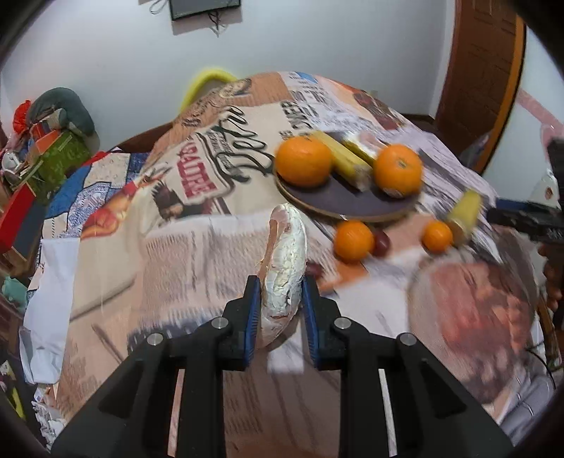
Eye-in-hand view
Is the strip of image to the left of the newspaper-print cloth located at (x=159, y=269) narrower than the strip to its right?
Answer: Yes.
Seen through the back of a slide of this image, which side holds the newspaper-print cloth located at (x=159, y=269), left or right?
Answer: Right.
